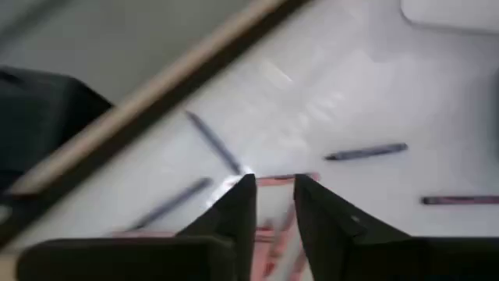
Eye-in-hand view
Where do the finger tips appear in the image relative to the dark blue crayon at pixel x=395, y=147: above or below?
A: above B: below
B: below
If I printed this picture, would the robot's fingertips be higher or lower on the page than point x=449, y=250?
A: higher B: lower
A: higher
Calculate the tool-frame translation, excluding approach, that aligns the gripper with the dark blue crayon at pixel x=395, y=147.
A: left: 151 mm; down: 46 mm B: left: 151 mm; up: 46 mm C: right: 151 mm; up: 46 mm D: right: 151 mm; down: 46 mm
D: right: 151 mm; down: 46 mm
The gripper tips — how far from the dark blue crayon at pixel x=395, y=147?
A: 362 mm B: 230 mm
B: 230 mm
